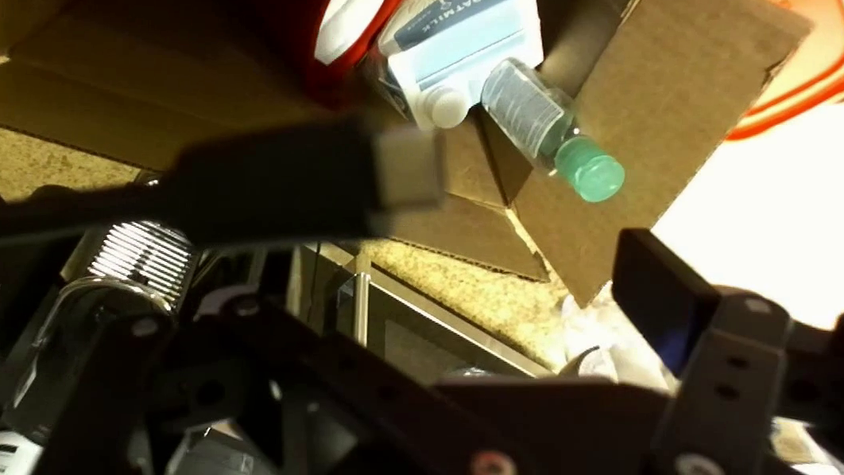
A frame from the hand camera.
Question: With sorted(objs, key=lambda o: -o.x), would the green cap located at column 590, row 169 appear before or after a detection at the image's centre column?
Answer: Before.

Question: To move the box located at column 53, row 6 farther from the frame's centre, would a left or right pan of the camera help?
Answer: Right.

